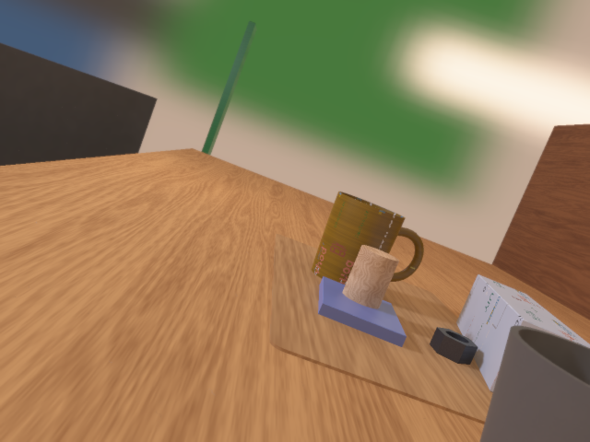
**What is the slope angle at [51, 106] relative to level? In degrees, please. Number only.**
90

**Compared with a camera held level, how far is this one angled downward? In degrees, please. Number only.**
7

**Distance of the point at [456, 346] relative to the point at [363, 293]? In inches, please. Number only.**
3

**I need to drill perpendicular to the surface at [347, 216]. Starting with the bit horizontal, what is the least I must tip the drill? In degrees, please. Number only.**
2

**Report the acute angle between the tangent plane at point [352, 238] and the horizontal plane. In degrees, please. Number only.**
87

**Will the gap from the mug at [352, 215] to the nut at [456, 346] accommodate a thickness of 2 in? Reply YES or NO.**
YES.

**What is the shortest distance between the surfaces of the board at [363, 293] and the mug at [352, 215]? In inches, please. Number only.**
1

